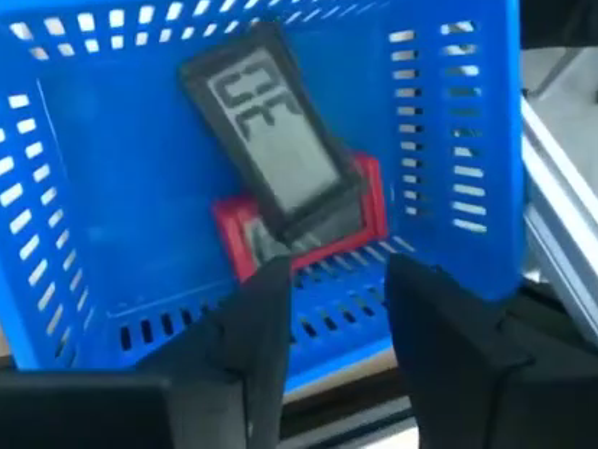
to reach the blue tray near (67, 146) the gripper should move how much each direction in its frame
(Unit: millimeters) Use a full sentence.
Using the gripper's own axes, the move from the fingertips to the blue tray near (67, 146) is 88 mm left, 17 mm up and 55 mm forward.
